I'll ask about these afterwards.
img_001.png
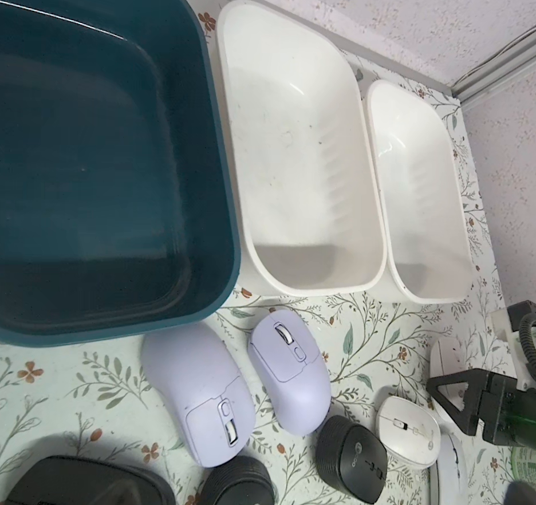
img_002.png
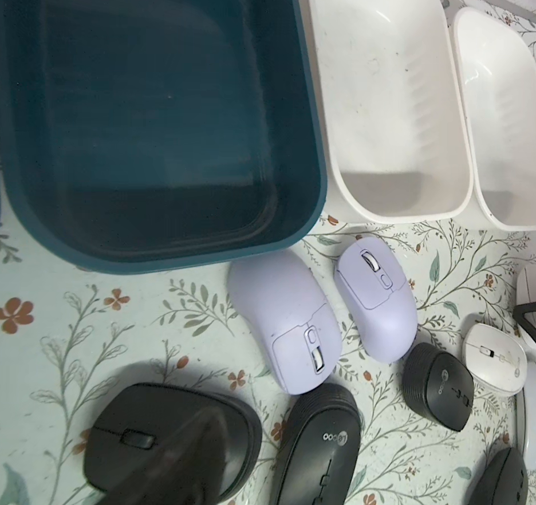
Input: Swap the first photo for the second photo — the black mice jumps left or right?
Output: right
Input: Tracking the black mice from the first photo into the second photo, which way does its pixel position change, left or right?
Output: right
